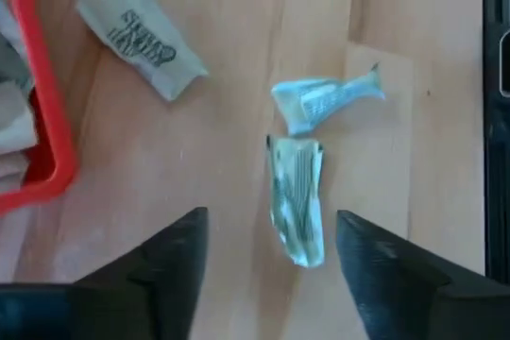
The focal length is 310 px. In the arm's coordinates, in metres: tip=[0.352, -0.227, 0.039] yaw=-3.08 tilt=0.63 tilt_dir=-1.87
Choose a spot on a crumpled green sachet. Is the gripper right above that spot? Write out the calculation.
Crumpled green sachet: at (297, 200)
Where the gripper would land: (250, 231)
Offset right in the picture ≈ 0.022 m
Offset up in the picture ≈ 0.015 m
Picture right, in the arm's axes = (cos(yaw), sin(yaw)) = (cos(-3.08), sin(-3.08)) = (-0.998, -0.062)
Picture up, in the arm's axes = (-sin(yaw), cos(yaw)) = (0.062, -0.998)
Move = offset right × picture right + offset up × picture up = 0.022 × (-0.998, -0.062) + 0.015 × (0.062, -0.998) = (-0.021, -0.016) m
Goal = tip + move = (0.352, -0.227) + (-0.021, -0.016) = (0.331, -0.243) m
Length of the move = √((-0.021)² + (-0.016)²) = 0.026 m
Lined up (within 0.02 m)? 0.026 ≥ 0.02, so no
